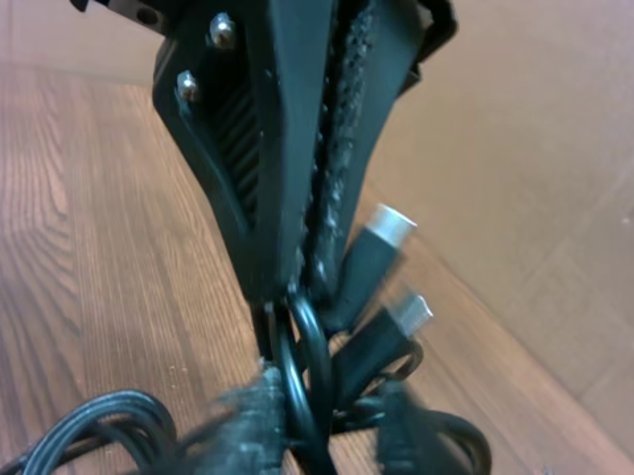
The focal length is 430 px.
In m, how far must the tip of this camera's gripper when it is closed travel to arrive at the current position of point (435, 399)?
0.42

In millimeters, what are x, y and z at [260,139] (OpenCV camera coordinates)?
(-12, -21, 91)

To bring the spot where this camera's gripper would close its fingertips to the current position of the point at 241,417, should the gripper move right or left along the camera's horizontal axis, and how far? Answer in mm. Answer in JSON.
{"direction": "left", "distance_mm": 17}

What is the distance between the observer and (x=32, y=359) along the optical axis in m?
0.36

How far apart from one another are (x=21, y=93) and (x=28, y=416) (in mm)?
602

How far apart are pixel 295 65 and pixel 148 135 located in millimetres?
728

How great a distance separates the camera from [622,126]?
0.50m

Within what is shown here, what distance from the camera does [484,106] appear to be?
0.66 metres

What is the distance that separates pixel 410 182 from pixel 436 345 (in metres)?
0.35

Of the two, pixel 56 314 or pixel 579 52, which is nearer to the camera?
pixel 56 314

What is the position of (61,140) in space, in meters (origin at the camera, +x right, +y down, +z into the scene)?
(-0.375, -0.143, 0.646)

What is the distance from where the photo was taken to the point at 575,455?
1.521 feet

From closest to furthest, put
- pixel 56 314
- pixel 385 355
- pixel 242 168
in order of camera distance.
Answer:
pixel 385 355
pixel 242 168
pixel 56 314

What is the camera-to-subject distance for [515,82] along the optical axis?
616 millimetres

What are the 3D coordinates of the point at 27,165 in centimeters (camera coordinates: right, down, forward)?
(-37.5, -9.3, 57.1)

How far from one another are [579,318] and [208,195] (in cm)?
57.7

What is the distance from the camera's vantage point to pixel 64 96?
0.76 meters

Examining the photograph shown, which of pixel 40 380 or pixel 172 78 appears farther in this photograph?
pixel 40 380

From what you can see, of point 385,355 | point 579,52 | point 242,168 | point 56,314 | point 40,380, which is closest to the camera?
point 385,355

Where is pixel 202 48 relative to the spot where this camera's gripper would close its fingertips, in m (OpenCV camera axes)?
(-0.033, -0.082, 0.014)

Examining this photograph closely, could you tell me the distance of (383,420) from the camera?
78mm

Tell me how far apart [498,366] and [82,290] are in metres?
0.50

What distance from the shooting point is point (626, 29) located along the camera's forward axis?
1.621 feet

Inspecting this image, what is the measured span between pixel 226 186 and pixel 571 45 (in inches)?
24.50

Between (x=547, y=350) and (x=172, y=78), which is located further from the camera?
(x=547, y=350)

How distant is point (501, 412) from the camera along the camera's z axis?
0.48 meters

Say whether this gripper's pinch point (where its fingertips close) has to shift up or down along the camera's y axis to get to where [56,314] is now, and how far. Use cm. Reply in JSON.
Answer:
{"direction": "down", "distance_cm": 3.7}
